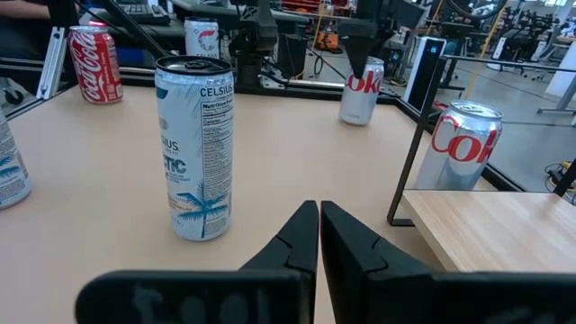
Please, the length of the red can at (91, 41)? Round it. About 14 cm
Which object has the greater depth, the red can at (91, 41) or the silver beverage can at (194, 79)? The red can
